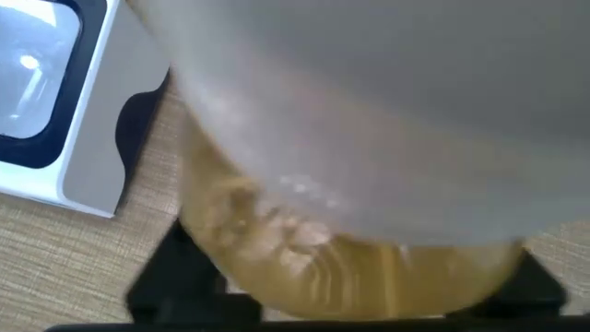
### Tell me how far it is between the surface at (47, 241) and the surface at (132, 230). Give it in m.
roughly 0.048 metres

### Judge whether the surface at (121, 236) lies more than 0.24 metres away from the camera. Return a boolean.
false

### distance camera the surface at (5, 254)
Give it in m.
roughly 0.166 metres

